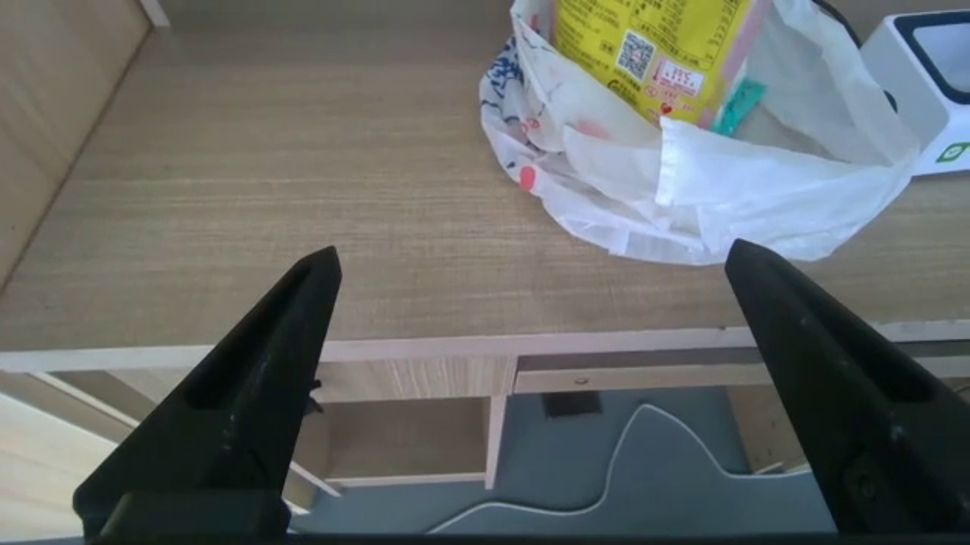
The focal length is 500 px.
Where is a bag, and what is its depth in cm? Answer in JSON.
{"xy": [661, 191], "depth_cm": 22.8}
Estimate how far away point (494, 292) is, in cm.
29.4
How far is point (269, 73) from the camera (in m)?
0.41
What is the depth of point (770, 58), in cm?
37.9
